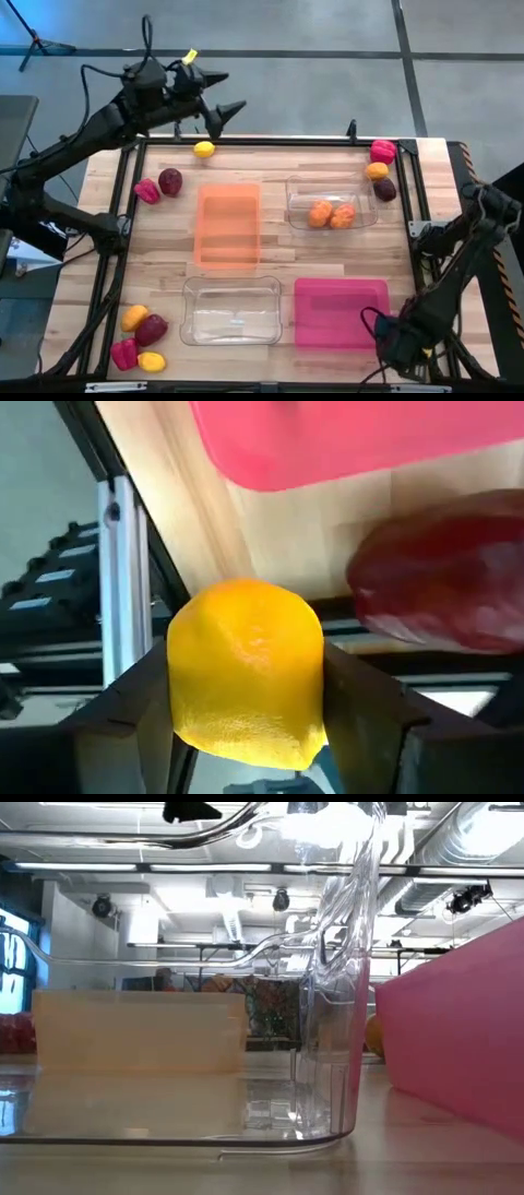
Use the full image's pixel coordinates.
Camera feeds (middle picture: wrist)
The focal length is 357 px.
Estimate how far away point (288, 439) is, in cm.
12.6
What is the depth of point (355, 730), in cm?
7.8
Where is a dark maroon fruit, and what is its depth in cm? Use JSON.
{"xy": [462, 570], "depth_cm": 13.7}
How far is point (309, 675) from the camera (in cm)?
8.9
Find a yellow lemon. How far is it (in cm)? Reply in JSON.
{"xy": [243, 668], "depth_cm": 8.6}
